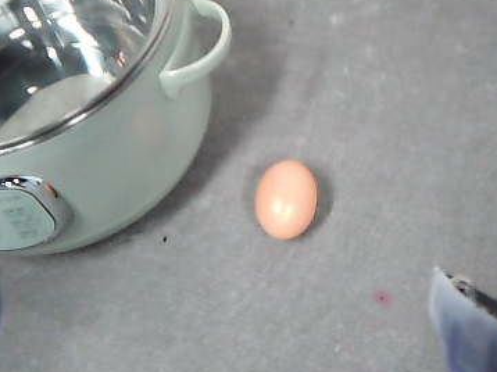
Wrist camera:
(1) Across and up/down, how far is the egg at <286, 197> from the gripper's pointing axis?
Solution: 38 mm right and 99 mm down
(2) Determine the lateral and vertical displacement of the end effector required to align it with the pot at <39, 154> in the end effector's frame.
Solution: 110 mm left and 52 mm down
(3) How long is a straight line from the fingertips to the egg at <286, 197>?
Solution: 288 mm
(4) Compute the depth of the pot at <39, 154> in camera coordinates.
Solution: 360 mm
